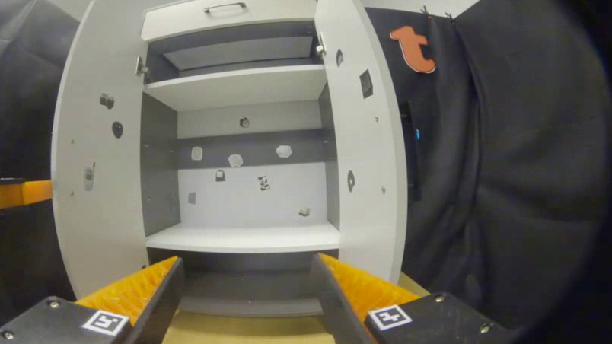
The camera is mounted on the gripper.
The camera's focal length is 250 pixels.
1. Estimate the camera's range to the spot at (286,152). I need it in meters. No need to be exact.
Roughly 0.84 meters from the viewpoint.
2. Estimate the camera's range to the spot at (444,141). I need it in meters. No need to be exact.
Roughly 0.95 meters from the viewpoint.
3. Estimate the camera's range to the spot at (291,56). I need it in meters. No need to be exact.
Roughly 0.78 meters from the viewpoint.
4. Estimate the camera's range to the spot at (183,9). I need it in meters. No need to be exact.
Roughly 0.50 meters from the viewpoint.
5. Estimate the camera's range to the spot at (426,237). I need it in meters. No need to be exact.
Roughly 0.99 meters from the viewpoint.
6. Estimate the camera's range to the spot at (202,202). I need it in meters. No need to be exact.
Roughly 0.81 meters from the viewpoint.
